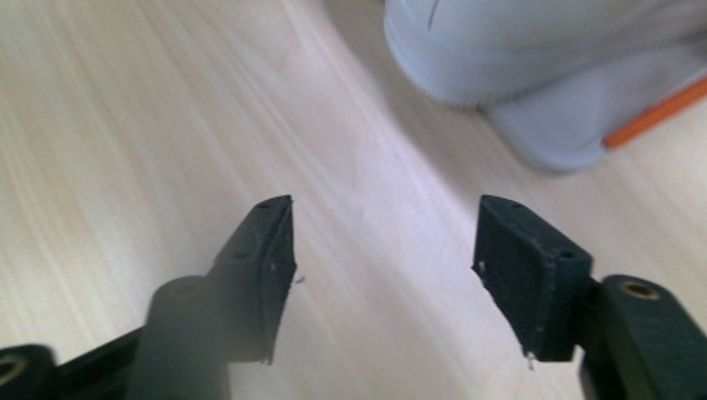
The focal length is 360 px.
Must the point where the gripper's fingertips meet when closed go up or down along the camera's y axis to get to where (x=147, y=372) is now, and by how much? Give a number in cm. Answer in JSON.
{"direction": "down", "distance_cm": 1.6}

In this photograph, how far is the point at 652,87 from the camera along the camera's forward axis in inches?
7.43

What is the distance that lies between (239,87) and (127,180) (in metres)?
0.080

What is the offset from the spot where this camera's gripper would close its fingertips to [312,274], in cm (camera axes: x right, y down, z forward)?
(-2.9, 2.8, 6.9)

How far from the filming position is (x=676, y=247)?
0.178m

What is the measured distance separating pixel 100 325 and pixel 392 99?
19.1cm

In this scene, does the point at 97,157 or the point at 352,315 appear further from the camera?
the point at 97,157

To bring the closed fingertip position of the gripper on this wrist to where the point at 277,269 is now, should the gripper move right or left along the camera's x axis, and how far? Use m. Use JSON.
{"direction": "left", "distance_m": 0.026}

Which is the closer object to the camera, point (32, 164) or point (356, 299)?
point (356, 299)

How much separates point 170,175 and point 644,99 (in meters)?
0.254

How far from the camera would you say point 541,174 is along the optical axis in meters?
0.188

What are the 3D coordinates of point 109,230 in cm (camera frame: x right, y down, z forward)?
(-12.8, 1.6, 19.0)

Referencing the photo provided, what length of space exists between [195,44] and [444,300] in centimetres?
20.0

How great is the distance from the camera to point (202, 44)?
21.2cm

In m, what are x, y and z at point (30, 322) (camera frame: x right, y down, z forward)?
(-0.162, 0.061, 0.182)

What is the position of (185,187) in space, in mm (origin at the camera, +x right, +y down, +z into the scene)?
(-89, -7, 194)

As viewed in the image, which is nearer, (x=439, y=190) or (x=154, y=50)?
(x=439, y=190)

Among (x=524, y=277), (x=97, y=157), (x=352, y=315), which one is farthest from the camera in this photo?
(x=97, y=157)

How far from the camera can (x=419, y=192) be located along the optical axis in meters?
0.188

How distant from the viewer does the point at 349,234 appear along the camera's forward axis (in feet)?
0.607

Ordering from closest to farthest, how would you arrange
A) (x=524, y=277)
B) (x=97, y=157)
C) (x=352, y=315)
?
1. (x=524, y=277)
2. (x=352, y=315)
3. (x=97, y=157)

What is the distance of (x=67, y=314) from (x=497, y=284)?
0.206 m

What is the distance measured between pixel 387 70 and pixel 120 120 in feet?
0.503

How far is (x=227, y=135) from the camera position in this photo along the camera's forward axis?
0.653 feet

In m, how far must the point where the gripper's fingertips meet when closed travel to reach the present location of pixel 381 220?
0.074

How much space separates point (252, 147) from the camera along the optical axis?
197 millimetres

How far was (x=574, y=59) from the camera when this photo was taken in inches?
7.11
